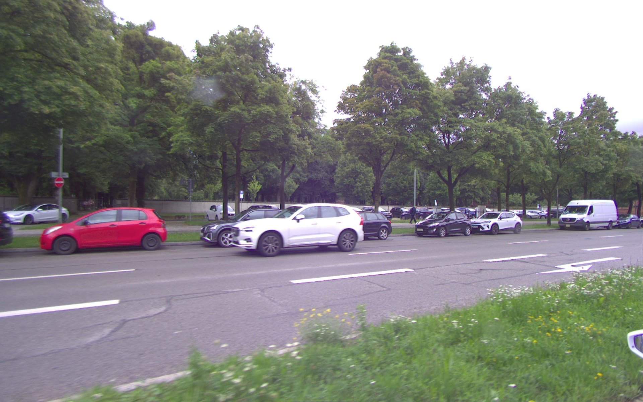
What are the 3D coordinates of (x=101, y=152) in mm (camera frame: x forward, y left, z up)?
(27229, 18400, 4017)

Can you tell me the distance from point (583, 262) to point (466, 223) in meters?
11.9

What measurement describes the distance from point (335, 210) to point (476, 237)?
8972 millimetres

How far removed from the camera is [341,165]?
2222 inches

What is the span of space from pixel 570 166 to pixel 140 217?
33876mm

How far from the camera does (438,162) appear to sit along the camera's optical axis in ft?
75.8

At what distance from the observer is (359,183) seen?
54.4m

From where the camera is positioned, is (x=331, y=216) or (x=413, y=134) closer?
(x=331, y=216)

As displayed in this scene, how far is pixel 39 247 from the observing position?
1152cm

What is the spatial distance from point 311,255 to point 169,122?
1785cm

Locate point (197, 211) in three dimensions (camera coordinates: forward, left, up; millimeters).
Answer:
(36246, 13913, -900)

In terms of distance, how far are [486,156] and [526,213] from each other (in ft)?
103

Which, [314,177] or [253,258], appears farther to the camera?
[314,177]

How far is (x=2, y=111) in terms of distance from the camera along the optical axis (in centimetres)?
1178

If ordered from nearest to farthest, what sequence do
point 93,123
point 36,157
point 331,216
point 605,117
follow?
1. point 331,216
2. point 93,123
3. point 36,157
4. point 605,117

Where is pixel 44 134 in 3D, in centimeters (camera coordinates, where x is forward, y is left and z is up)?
(1333, 1131, 268)

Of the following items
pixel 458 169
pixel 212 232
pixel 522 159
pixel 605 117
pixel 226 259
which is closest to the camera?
pixel 226 259

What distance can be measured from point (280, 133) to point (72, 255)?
8908 mm

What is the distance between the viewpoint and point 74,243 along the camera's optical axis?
35.8 ft

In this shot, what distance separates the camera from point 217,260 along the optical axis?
872 cm

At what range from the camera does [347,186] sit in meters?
56.4

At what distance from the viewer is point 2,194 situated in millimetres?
29431

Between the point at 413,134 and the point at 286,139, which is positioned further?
the point at 413,134
